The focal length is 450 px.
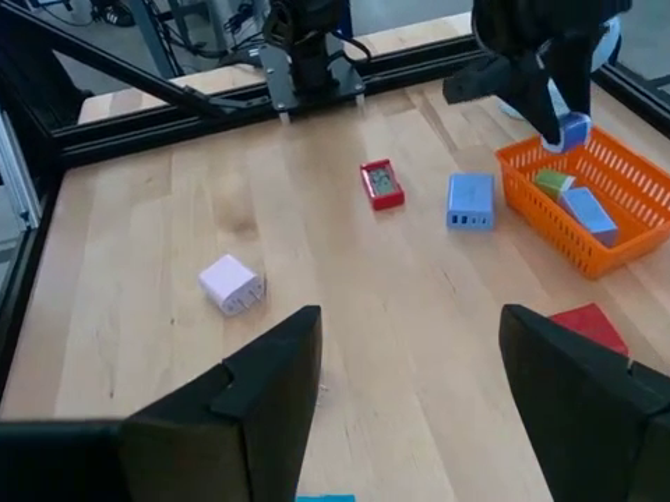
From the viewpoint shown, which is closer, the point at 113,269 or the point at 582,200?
the point at 582,200

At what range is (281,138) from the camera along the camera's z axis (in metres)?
0.601

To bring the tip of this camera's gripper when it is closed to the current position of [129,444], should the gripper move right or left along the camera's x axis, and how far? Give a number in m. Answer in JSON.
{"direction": "left", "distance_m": 0.037}

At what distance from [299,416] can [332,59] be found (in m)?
0.626

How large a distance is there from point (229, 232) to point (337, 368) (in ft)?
0.678

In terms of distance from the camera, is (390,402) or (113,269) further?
(113,269)

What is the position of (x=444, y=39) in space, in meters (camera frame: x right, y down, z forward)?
(0.178, -0.343, 0.718)

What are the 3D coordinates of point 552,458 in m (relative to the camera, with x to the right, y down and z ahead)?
(0.039, 0.038, 0.079)

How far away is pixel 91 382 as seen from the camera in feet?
1.315

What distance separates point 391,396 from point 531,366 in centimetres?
27.7

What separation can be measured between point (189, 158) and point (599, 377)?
0.598 metres

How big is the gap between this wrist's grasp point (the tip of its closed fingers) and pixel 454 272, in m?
0.320

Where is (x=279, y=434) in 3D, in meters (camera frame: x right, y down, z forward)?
(-0.009, 0.030, 0.075)

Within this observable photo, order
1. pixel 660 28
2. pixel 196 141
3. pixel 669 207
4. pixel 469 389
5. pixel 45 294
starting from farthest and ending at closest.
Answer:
1. pixel 660 28
2. pixel 196 141
3. pixel 45 294
4. pixel 669 207
5. pixel 469 389

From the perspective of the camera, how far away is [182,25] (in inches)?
104.83

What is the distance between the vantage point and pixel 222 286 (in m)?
0.413

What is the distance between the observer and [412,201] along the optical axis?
486mm

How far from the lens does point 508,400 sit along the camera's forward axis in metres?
0.329

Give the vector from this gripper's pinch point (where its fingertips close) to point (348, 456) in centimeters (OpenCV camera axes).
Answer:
(-1.0, 12.9, 21.5)

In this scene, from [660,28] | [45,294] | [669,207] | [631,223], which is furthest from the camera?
[660,28]

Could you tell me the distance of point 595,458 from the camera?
0.066 metres

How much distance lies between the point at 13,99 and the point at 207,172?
0.228 metres

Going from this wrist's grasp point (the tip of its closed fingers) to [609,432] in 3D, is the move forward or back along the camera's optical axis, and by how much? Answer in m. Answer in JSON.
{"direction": "back", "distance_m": 0.046}

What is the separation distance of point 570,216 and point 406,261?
0.150m

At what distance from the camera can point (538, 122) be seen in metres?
0.382

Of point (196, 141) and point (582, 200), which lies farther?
point (196, 141)

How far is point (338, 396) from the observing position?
0.355 metres
